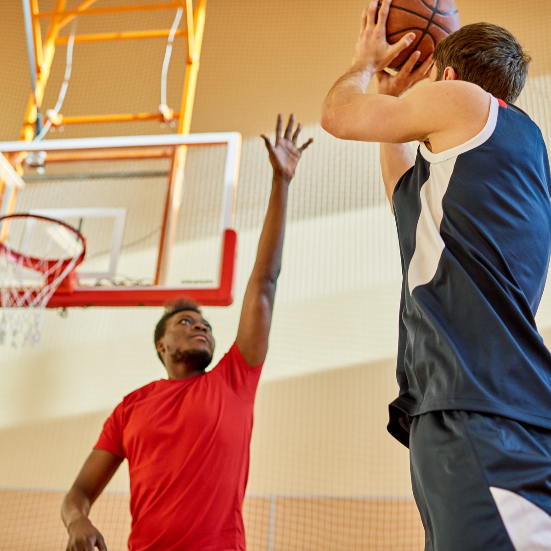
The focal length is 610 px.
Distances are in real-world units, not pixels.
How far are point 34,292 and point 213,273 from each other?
2.05 metres

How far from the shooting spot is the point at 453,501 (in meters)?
0.98

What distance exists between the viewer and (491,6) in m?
6.45

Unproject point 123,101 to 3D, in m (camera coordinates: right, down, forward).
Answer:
(-1.68, -1.92, 6.71)

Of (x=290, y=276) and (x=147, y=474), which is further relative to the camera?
(x=290, y=276)

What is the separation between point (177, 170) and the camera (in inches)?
165

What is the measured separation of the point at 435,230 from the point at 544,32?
6.05m

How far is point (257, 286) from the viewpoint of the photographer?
2.53 m

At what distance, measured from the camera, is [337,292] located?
552 centimetres

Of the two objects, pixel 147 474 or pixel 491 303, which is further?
pixel 147 474

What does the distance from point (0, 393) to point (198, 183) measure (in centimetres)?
264

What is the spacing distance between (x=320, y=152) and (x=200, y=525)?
4.53 meters

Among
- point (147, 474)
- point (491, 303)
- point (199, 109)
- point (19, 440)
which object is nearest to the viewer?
point (491, 303)

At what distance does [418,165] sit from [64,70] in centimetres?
661

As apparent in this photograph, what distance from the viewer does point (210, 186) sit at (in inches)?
225

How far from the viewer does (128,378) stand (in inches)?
215

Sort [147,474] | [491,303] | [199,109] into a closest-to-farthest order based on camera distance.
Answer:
1. [491,303]
2. [147,474]
3. [199,109]

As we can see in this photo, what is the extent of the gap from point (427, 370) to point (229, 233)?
2634 millimetres

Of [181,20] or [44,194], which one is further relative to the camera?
[181,20]

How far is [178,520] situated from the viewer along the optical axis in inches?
80.9

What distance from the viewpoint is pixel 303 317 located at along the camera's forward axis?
550cm

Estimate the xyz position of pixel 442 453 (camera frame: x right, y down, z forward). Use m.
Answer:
(0.28, 0.30, 1.02)

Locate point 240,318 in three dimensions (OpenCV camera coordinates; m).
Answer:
(-0.14, 0.18, 2.55)
